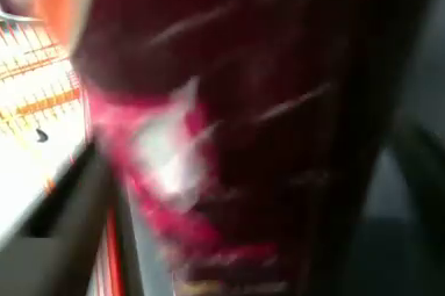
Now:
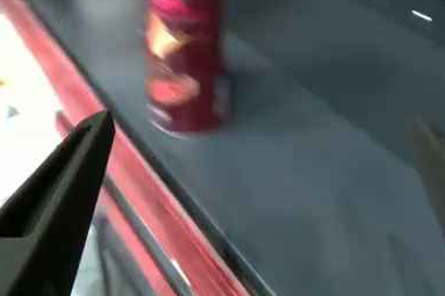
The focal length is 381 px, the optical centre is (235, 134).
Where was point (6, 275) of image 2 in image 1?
on the gripper
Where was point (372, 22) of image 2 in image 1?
out of view
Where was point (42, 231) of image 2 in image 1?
on the gripper
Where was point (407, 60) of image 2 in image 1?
out of view
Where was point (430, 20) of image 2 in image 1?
out of view
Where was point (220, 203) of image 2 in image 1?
out of view
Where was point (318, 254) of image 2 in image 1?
out of view
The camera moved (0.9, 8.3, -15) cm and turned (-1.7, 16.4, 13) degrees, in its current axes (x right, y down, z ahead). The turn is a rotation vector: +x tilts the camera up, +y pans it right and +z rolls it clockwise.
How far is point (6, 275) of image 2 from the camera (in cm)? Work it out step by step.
In image 1: it moves with the camera, so can't triangulate
Depth ≈ 6.7 cm
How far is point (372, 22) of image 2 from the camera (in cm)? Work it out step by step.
In image 1: out of view, so can't triangulate
Depth ≈ 41.2 cm
